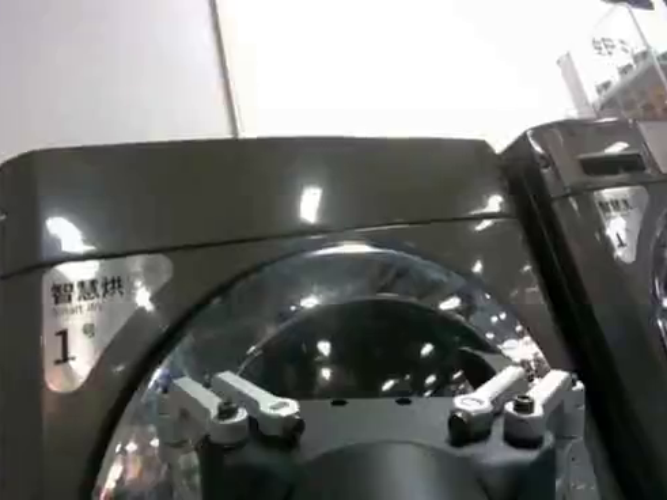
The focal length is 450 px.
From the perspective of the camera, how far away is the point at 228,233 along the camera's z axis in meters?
0.49

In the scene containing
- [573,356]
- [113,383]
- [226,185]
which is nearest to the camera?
[113,383]

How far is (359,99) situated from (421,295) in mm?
1211

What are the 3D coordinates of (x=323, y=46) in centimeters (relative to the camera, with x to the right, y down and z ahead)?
(-3.3, -72.6, 161.2)

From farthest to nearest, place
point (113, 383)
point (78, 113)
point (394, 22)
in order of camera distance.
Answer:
1. point (394, 22)
2. point (78, 113)
3. point (113, 383)

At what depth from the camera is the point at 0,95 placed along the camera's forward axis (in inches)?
46.56

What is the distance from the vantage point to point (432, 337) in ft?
1.67

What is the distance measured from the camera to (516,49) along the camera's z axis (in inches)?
75.82

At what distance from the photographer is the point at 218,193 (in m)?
0.50

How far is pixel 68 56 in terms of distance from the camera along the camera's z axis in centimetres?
128.4

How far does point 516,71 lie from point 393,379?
1.79 m

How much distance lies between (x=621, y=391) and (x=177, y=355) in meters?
0.56

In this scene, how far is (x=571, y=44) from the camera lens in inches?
80.28

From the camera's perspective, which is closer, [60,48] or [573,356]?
[573,356]

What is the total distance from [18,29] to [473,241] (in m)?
1.39

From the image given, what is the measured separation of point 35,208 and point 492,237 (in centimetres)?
53.6

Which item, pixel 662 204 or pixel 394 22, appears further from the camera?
pixel 394 22

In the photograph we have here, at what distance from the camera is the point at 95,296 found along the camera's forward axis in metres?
0.43

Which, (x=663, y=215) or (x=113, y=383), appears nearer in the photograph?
(x=113, y=383)

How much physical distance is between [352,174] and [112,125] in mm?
972

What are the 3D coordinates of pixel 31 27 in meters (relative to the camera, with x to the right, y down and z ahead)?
(-0.846, -0.623, 1.280)

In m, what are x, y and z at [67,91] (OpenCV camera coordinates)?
(-0.729, -0.433, 1.245)

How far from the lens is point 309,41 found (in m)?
1.60
